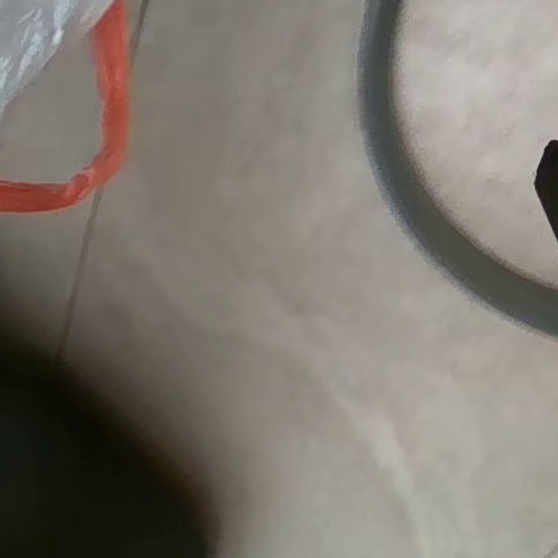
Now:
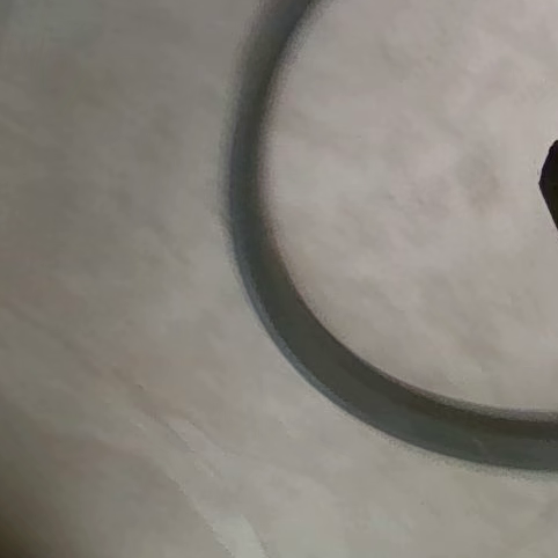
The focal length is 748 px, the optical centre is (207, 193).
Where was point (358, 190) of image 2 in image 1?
[486, 92]
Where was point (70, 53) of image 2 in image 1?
out of view
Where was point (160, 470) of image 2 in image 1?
[305, 366]
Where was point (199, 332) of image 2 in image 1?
[340, 234]
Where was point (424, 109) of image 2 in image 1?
[547, 10]
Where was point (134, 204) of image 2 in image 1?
[280, 115]
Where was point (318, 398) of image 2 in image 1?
[452, 295]
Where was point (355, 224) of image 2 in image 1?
[484, 125]
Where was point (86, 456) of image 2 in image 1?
[238, 354]
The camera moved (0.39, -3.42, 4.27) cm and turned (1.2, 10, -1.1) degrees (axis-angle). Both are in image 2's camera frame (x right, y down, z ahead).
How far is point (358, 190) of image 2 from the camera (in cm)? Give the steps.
In image 1: (486, 92)
Lens distortion: small
Corrected for the turn = (486, 92) rotated by (-1.2, -10, 1.1) degrees = (346, 116)
Shift in y = 116 − 190 = -74 px
Pixels from centre = 116 − 193 = -77 px
Depth = (focal length × move down − pixels from centre × move ahead) / shift = (748 × (-3.42) − (-77) × 4.27) / (-74) = (-2558.16 − (-328.79)) / (-74) = -2229.37 / (-74) = 30.1 cm
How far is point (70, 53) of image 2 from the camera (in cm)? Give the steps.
In image 1: out of view, so can't triangulate
Depth by eye ≈ 28.6 cm
